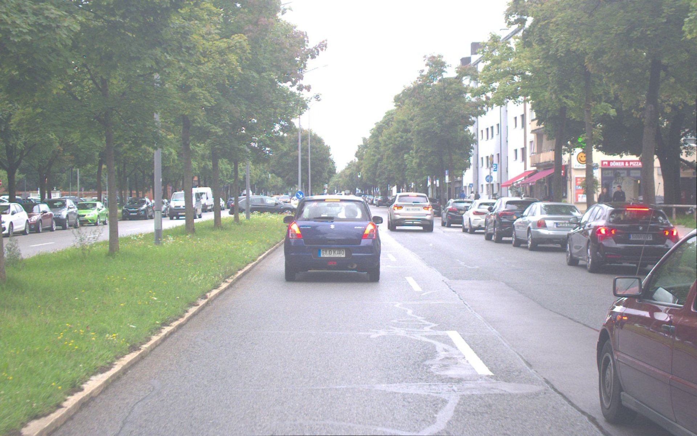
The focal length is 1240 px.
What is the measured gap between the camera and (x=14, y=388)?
8.25 meters

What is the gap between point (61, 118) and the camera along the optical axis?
22.2 meters

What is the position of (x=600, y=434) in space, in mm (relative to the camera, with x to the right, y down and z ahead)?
(1642, 1410, 8021)

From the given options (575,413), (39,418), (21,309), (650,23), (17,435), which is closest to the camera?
(17,435)

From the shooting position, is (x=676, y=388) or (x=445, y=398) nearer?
(x=676, y=388)

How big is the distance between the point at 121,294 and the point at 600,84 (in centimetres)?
2833

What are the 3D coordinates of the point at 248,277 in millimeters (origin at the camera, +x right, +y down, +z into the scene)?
(-1672, 1083, 21272)

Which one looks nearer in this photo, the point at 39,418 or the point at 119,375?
the point at 39,418

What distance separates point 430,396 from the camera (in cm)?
937

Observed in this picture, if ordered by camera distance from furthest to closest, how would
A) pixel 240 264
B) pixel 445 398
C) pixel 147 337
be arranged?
pixel 240 264
pixel 147 337
pixel 445 398

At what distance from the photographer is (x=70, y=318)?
513 inches

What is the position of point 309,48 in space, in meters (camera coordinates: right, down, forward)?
(-1.03, -4.54, 34.47)

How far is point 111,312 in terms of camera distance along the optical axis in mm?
13717

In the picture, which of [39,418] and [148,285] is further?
[148,285]

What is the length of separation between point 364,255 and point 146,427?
12649mm

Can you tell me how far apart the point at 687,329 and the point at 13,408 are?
158 inches

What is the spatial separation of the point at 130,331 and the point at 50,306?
113 inches

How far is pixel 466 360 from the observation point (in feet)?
37.9

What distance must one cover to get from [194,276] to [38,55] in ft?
14.6

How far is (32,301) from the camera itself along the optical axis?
14330 millimetres

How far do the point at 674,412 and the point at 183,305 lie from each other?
859cm

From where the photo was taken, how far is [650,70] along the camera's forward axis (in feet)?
116

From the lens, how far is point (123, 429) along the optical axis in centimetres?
792
